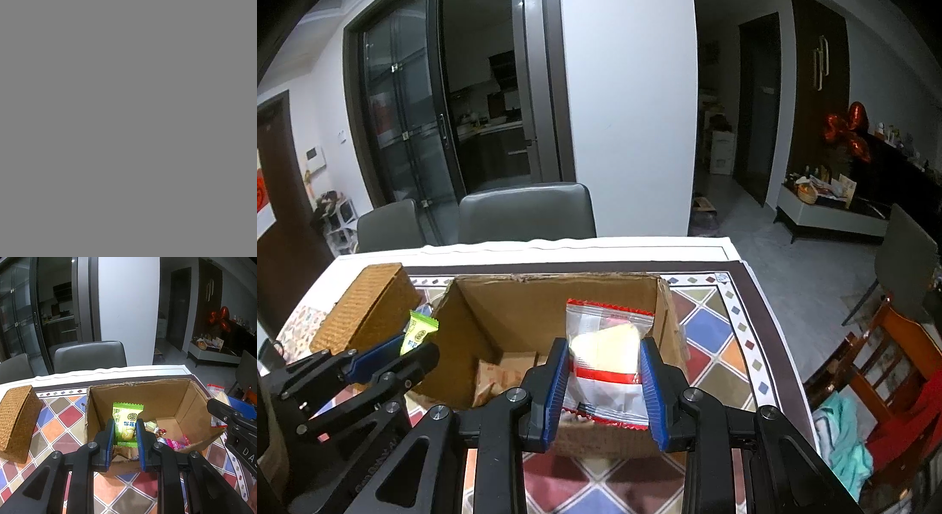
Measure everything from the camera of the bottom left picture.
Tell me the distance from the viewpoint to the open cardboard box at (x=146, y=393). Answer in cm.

25.8 cm

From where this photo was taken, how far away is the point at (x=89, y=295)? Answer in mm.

922 mm

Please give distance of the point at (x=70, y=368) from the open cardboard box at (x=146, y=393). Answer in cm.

45.4 cm

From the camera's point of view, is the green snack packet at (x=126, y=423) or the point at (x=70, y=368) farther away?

the point at (x=70, y=368)

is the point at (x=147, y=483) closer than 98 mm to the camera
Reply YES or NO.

NO

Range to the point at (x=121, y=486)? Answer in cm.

19.8 cm

